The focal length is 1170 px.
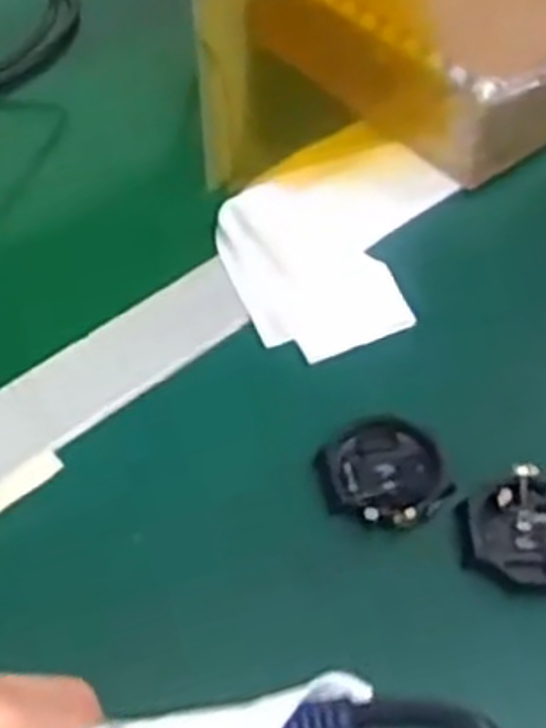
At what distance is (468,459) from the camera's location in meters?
0.512

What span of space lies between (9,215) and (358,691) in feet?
1.963

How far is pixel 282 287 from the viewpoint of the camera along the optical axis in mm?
565

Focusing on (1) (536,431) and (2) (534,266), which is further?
(2) (534,266)

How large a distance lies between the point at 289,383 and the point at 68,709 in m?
0.272

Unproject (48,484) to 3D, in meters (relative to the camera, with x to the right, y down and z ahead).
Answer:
(-0.094, 0.050, 0.498)

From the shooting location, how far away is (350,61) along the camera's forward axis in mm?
626

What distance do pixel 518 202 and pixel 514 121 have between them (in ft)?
0.166

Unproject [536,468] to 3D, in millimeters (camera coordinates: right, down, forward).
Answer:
(112, 44, 506)

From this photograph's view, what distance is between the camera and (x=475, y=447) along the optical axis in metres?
0.516

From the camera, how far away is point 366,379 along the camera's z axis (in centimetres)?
53.8

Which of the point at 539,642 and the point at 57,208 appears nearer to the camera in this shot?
the point at 539,642

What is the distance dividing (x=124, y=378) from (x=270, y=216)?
4.76 inches

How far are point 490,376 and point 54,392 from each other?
20.0 centimetres

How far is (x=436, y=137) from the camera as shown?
61.2 centimetres

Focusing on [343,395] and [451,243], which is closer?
[343,395]

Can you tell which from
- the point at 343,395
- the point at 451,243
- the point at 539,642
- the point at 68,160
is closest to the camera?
the point at 539,642

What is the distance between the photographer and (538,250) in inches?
23.96

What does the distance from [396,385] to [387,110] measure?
0.569 ft

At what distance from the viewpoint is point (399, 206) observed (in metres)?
0.603

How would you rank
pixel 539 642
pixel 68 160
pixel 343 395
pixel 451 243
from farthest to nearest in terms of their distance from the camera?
pixel 68 160 > pixel 451 243 > pixel 343 395 > pixel 539 642

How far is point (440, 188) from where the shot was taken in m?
0.612

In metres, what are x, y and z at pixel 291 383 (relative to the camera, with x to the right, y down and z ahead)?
(0.009, 0.009, 0.537)
